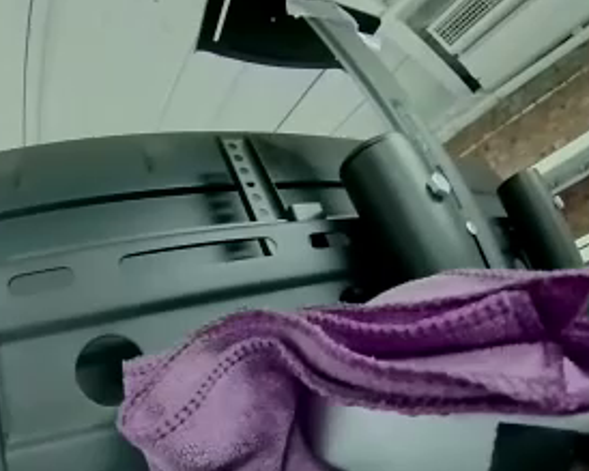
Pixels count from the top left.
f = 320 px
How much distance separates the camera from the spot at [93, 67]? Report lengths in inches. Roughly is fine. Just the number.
51
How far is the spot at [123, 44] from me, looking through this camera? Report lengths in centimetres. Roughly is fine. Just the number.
129
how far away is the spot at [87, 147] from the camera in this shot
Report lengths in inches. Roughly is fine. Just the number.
12
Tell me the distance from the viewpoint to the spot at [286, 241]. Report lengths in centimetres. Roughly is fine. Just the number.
18
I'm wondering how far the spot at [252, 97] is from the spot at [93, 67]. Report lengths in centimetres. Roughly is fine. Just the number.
89
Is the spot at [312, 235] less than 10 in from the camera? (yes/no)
Yes.
